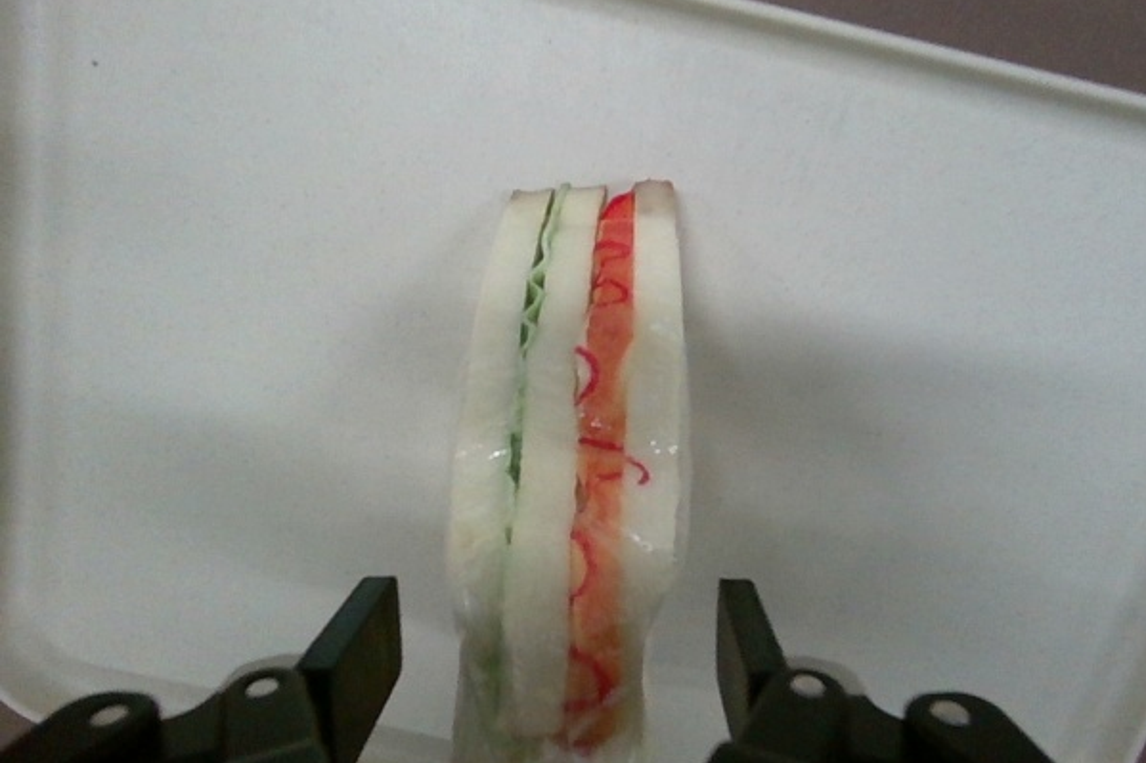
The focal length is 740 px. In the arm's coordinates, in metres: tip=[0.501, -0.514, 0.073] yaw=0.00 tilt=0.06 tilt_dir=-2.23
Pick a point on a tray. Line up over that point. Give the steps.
Tray: at (957, 282)
Going straight down, the gripper lands at: (562, 605)
Error right in the picture ≈ 0.108 m
Error up in the picture ≈ 0.063 m
Picture right, in the arm's axes = (cos(yaw), sin(yaw)) = (cos(0.00), sin(0.00)) = (1.000, 0.000)
Picture up, in the arm's axes = (-sin(yaw), cos(yaw)) = (0.000, 1.000)
Move = error right × picture right + error up × picture up = 0.108 × (1.000, 0.000) + 0.063 × (0.000, 1.000) = (0.108, 0.063) m
Target = tip + move = (0.501, -0.514) + (0.108, 0.063) = (0.609, -0.451) m
Distance to move = √(0.108² + 0.063²) = 0.125 m
Lined up to begin with (within 0.02 m)? 0.125 ≥ 0.02, so no
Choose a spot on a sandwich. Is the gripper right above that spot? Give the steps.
Sandwich: at (576, 454)
Going straight down, the gripper lands at: (562, 605)
Error right in the picture ≈ 0.004 m
Error up in the picture ≈ 0.036 m
Picture right, in the arm's axes = (cos(yaw), sin(yaw)) = (cos(0.00), sin(0.00)) = (1.000, 0.000)
Picture up, in the arm's axes = (-sin(yaw), cos(yaw)) = (0.000, 1.000)
Move = error right × picture right + error up × picture up = 0.004 × (1.000, 0.000) + 0.036 × (0.000, 1.000) = (0.004, 0.036) m
Target = tip + move = (0.501, -0.514) + (0.004, 0.036) = (0.505, -0.478) m
Distance to move = √(0.004² + 0.036²) = 0.036 m
Lined up (within 0.02 m)? 0.036 ≥ 0.02, so no
